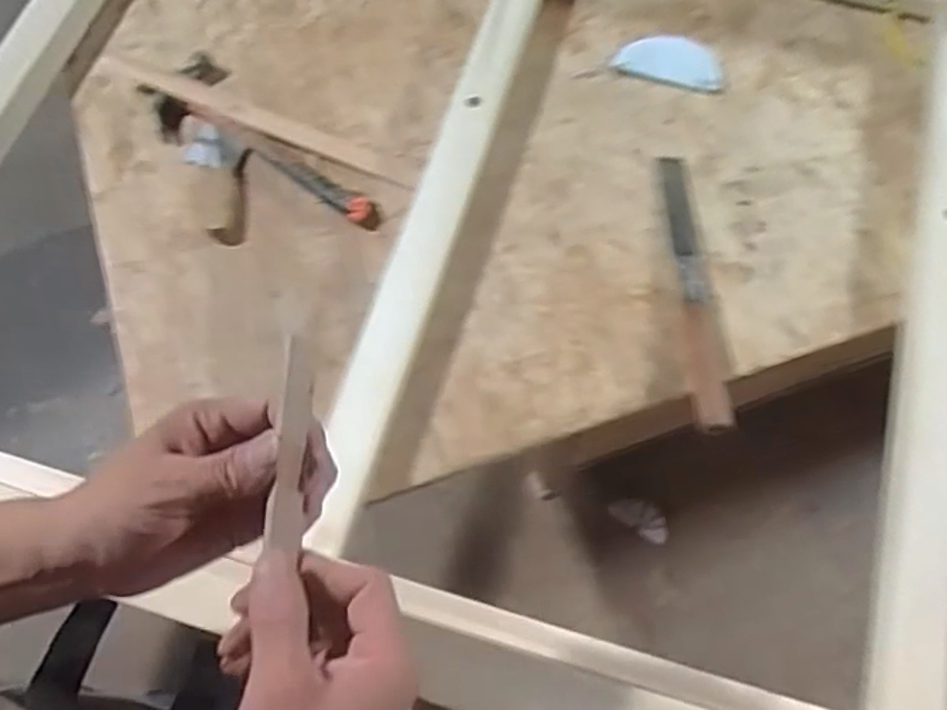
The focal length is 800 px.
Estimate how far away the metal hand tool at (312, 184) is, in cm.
80.0
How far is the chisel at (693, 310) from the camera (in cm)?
74.2
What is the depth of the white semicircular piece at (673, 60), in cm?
85.6
